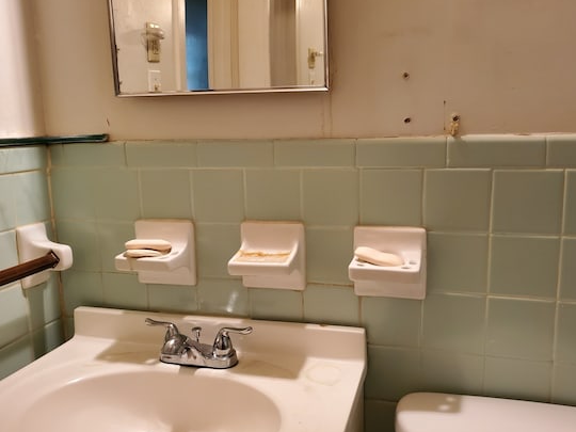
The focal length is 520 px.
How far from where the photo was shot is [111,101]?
1.07 meters

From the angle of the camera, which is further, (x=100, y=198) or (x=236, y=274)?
(x=100, y=198)

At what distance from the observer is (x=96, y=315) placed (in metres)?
1.12

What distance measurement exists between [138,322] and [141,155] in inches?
13.7

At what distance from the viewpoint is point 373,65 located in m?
0.90

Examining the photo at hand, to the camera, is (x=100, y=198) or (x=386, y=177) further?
(x=100, y=198)

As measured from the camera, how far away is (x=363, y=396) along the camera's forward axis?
100 cm

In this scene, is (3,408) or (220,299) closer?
(3,408)

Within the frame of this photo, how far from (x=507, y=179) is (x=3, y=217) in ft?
3.07

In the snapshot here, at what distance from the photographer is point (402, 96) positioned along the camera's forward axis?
2.93 ft

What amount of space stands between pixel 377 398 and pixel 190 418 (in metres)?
0.36

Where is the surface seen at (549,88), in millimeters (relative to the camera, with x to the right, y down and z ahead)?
(423, -207, 818)

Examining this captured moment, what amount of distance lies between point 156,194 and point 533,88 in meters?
0.73

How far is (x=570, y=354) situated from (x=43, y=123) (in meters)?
1.12

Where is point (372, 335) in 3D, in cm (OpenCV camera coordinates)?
(16, 23, 98)

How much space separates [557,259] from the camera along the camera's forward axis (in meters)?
0.85

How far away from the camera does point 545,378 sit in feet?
2.92

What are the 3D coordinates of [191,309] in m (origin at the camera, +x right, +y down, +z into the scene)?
(-0.20, 0.20, 1.08)

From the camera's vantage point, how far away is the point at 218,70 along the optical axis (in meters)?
0.96

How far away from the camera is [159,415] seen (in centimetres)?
98

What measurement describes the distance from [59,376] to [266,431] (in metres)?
0.41
